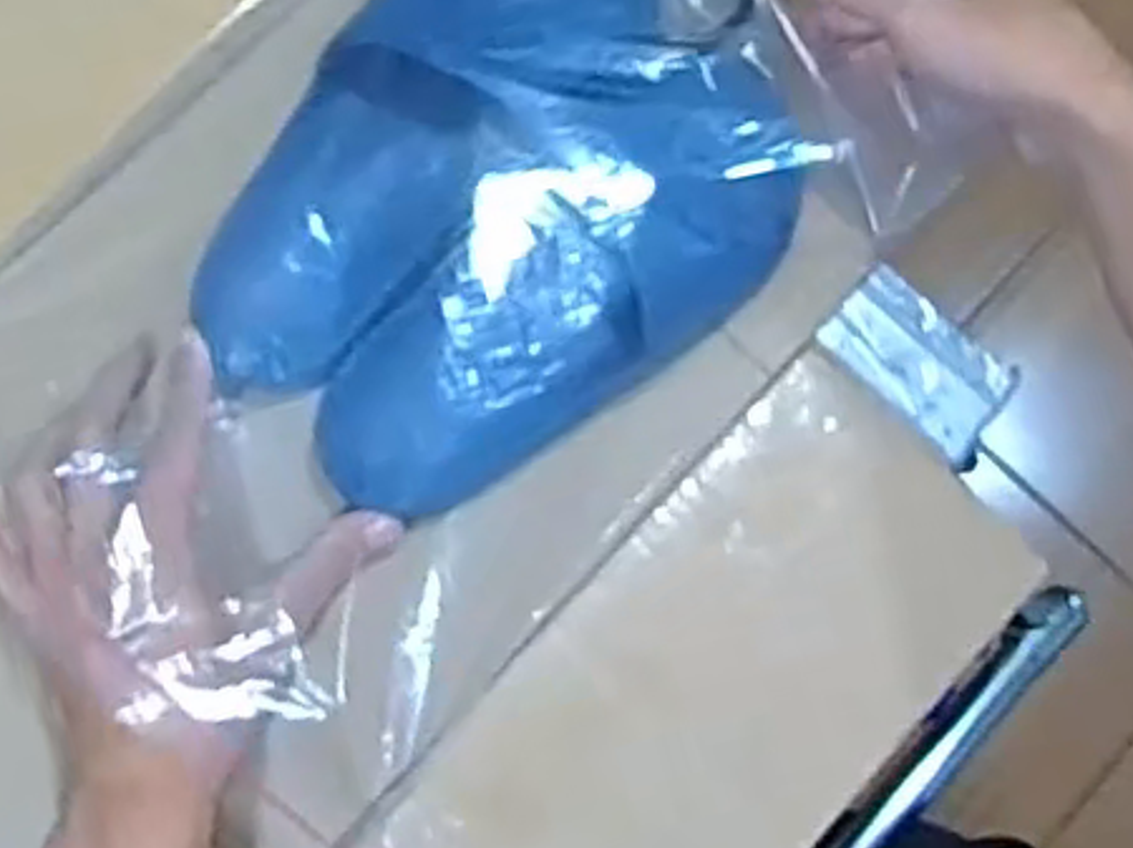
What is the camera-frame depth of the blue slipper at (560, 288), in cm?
59.5
